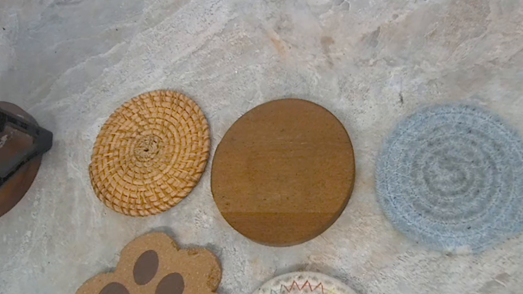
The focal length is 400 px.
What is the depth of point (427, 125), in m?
0.289
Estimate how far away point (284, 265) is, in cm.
28.6
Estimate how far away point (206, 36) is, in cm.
36.3
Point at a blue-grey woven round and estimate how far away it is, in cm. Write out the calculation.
Pixel: (458, 178)
Edges: (458, 104), (458, 251)
Size in the image = 251 - 104 = 147 px
Actual size ≈ 10.1 cm
Distance = focal length × actual size / size in the image = 400 × 10.1 / 147 = 27.5 cm
